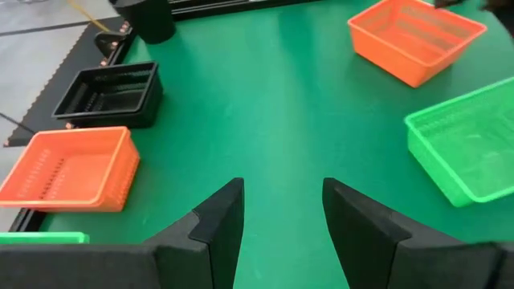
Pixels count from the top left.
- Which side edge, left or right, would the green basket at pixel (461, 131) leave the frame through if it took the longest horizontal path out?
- left
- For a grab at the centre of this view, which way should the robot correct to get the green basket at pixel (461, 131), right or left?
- right
